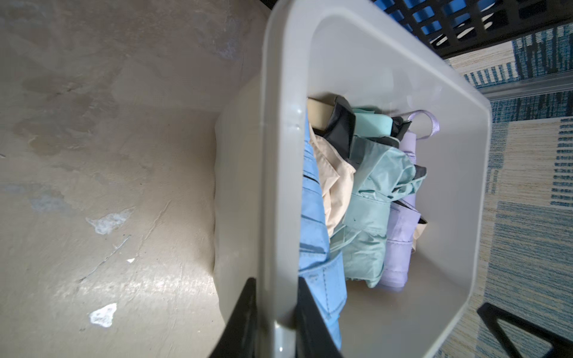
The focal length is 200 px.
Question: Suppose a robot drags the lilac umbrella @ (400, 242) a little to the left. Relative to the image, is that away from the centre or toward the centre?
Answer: toward the centre

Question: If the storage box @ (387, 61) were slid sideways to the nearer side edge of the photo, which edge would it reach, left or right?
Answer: right

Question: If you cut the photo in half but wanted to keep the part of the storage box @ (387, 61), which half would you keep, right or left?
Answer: right

